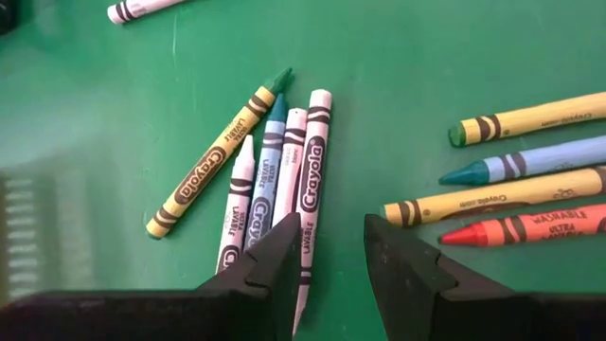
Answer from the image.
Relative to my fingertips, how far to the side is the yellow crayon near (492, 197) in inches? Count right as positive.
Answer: +2.1
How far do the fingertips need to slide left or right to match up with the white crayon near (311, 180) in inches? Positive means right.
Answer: -0.3
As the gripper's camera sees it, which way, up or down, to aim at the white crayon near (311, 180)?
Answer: up
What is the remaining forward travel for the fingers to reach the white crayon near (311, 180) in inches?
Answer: 0.5
